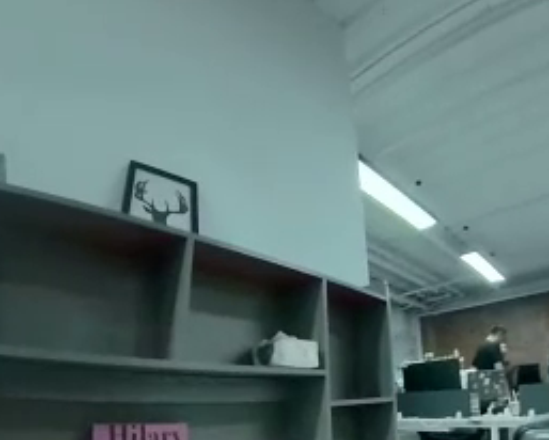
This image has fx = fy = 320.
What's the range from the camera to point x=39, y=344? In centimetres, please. About 43.6 centimetres
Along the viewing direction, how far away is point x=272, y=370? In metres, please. About 0.517 metres
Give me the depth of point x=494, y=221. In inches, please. About 129.1 inches
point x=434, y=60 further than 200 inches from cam No
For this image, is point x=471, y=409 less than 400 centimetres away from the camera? Yes
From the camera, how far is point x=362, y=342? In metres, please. About 0.831 metres
